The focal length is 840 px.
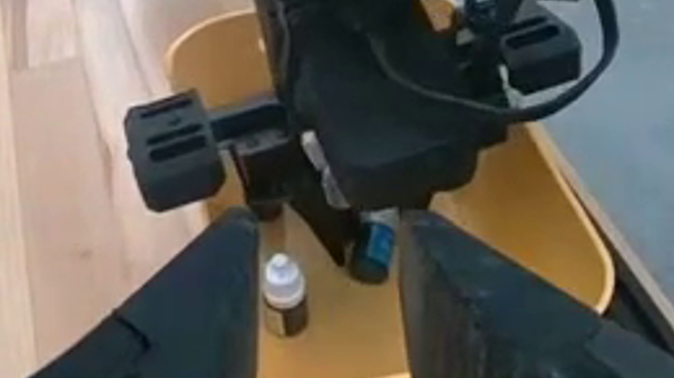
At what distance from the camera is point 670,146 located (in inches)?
61.57

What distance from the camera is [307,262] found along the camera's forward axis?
406 millimetres

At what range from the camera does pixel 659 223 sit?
1452 millimetres

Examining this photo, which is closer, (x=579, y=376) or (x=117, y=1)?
(x=579, y=376)

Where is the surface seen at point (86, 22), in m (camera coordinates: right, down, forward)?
(-0.164, -0.109, 0.530)

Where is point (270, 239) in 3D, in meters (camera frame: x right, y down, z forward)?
(-0.033, 0.024, 0.414)

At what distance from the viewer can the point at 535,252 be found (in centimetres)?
36.2

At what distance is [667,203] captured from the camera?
1.480 metres

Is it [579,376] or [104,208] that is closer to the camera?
[579,376]

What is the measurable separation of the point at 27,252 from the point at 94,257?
0.118ft

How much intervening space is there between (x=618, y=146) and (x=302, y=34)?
1.371 metres

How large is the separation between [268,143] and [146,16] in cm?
24.5

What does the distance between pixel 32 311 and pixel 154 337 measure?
1.136ft

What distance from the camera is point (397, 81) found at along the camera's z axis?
0.280m

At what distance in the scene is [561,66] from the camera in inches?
13.01

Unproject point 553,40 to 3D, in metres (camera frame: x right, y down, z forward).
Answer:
(0.082, -0.058, 0.330)

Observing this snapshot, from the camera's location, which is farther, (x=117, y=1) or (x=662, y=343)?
(x=117, y=1)

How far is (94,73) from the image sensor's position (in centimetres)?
49.8

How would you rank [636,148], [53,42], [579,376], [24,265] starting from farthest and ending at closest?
1. [636,148]
2. [53,42]
3. [24,265]
4. [579,376]

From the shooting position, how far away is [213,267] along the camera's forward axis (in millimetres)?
89

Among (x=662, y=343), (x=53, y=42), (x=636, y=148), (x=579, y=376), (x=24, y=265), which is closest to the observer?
(x=579, y=376)

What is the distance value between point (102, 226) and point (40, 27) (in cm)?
17.9

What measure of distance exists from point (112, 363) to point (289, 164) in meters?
0.268
